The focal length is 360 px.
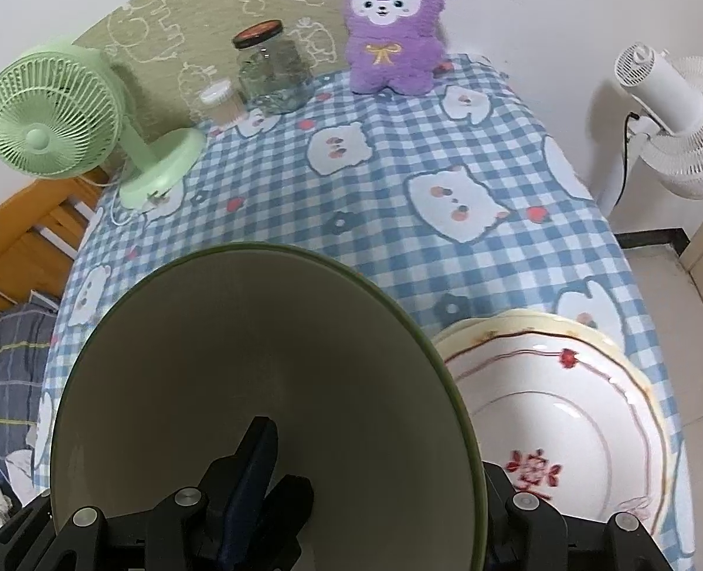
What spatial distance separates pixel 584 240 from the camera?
0.908 feet

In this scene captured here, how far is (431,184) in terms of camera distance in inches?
13.78

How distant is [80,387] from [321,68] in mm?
582

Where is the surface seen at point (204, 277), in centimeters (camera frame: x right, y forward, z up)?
(-4.1, 9.6, 0.3)

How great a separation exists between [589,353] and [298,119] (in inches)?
17.93

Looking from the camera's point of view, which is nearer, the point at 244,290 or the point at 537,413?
the point at 244,290

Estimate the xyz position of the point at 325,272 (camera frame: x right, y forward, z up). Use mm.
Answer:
(-6, 78, 3)

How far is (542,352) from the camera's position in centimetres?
19.6

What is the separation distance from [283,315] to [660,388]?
0.940ft

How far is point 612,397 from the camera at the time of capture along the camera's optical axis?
172mm

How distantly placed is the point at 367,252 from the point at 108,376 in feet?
0.825

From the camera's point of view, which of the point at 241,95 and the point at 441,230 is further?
the point at 241,95

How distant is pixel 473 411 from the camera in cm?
20.5

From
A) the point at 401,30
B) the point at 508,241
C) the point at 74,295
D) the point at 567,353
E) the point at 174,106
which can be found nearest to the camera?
the point at 567,353

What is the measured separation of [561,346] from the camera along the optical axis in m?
0.192

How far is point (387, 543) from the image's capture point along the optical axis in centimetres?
8.2

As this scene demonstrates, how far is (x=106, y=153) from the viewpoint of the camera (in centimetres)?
38.6

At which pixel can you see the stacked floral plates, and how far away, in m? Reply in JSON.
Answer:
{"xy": [564, 403], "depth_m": 0.192}
